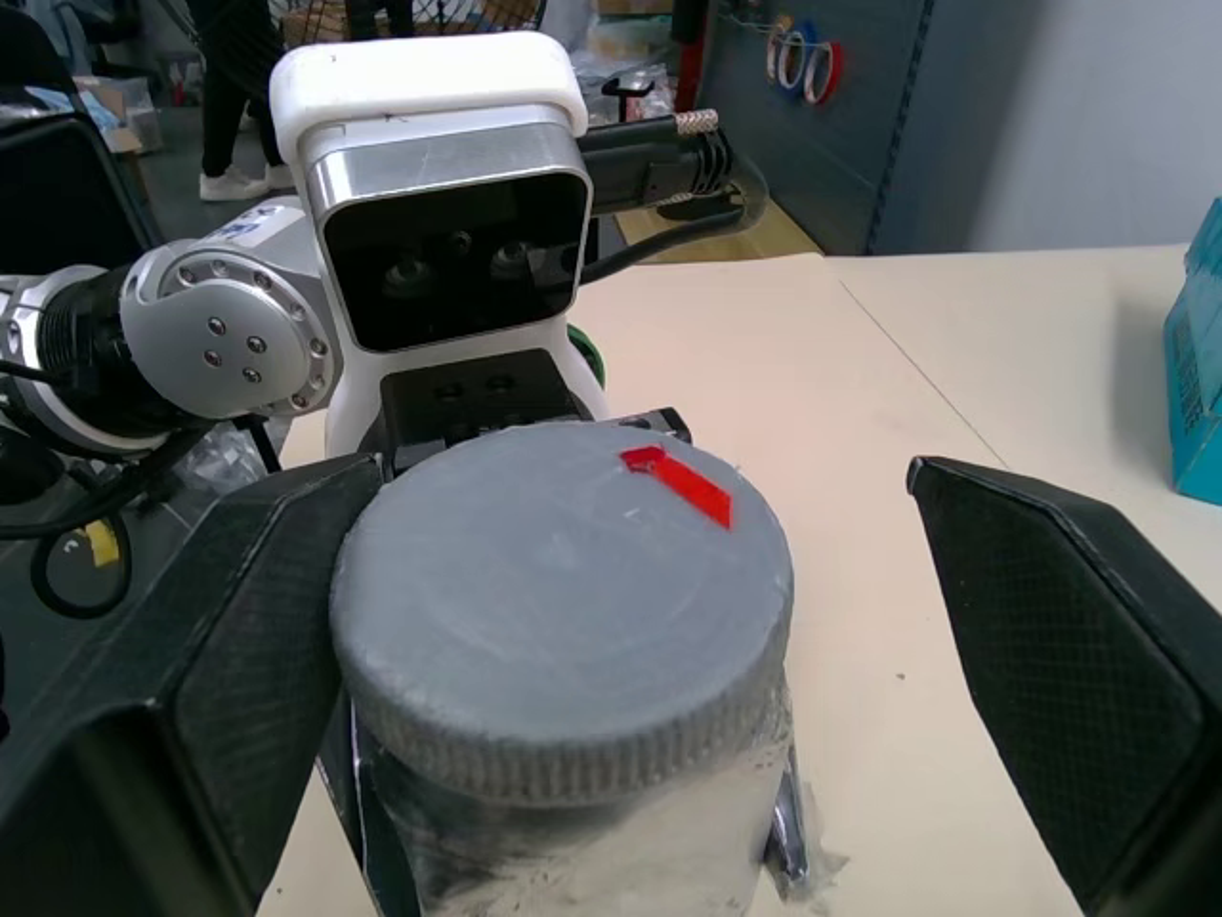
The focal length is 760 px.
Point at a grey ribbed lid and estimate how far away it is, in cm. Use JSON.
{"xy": [558, 639], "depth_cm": 7.0}
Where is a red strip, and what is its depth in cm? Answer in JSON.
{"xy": [646, 459], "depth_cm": 9.0}
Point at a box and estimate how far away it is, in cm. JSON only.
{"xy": [1186, 325], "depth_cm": 46.5}
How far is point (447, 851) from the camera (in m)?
0.07
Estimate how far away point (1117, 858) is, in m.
0.06
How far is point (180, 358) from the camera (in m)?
0.22
